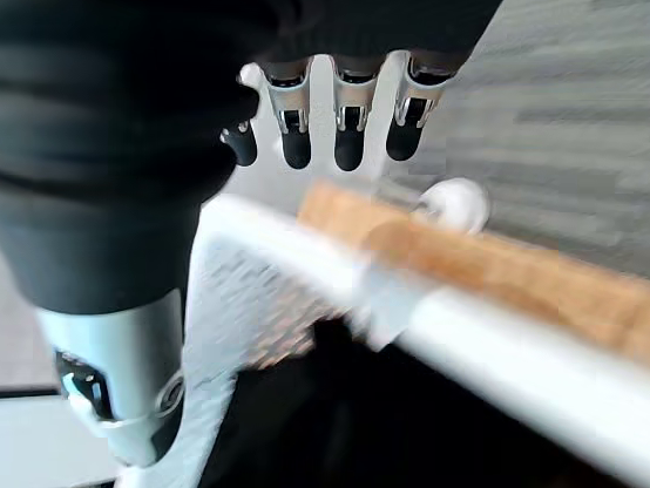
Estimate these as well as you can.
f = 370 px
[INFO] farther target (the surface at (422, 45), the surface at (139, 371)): the surface at (422, 45)
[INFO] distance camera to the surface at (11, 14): 1.3 inches
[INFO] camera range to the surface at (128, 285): 2.1 inches
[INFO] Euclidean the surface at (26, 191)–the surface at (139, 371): 1.3 inches
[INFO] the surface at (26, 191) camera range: 1.7 inches
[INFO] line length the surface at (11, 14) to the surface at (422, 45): 3.2 inches
